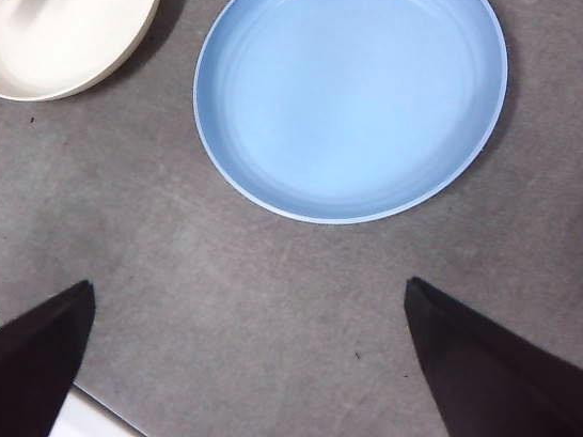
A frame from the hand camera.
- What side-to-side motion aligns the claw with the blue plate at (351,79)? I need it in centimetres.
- right by 7.0 centimetres
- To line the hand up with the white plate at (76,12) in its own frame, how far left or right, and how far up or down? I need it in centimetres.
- left by 14.7 centimetres; up by 5.6 centimetres
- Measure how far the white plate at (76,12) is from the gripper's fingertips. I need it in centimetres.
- ~36.5 centimetres
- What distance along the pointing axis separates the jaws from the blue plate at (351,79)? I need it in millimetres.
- ~233 millimetres
